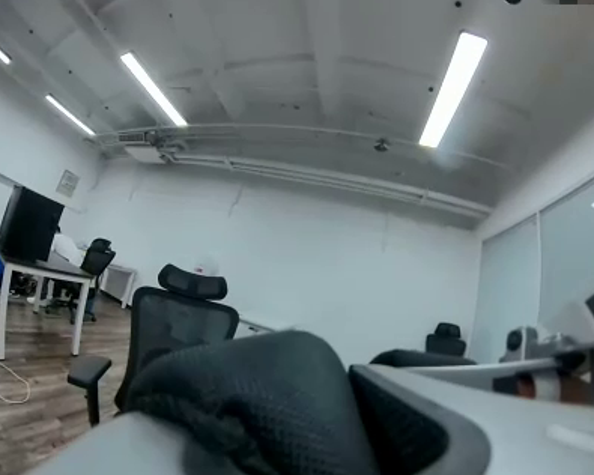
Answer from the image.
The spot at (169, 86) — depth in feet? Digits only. 10.5
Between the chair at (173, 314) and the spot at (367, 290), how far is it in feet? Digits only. 8.2
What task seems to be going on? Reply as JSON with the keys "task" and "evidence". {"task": "unclear", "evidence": "The view tilts up across an office, with a dark textured object close to the camera and no clear handling of anything."}
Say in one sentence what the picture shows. It shows a tilted, wide-angle view of a white-walled office with black chairs, a desk with a monitor, and strip lights overhead.
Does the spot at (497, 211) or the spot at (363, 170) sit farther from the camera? spot at (363, 170)
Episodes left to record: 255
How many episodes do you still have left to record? There are 255 episodes left to record.
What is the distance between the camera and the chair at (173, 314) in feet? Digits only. 3.4
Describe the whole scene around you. You are in an office with white walls, a wood-look floor and long bright lights on an exposed ceiling. Black mesh chairs stand around the room, with a desk holding a dark monitor on the left and frosted panels on the right. A dark, textured object fills much of the view close to the camera.
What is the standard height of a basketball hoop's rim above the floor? 10 feet (about 3.05 m)
